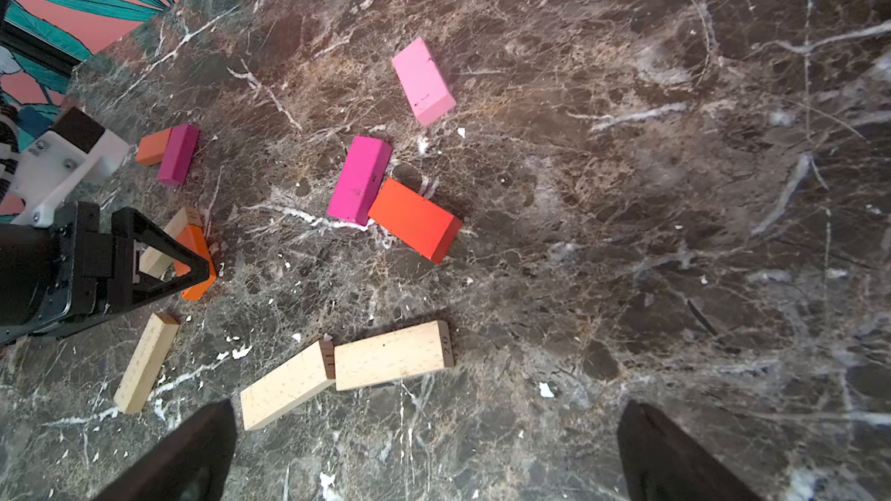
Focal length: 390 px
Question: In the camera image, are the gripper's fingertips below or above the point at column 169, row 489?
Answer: above

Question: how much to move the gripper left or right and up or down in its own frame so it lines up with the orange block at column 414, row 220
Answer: left: 7 millimeters; down: 38 millimeters

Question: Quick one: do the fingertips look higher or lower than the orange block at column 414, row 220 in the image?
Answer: lower

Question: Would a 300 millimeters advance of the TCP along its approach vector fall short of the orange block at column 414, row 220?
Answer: no

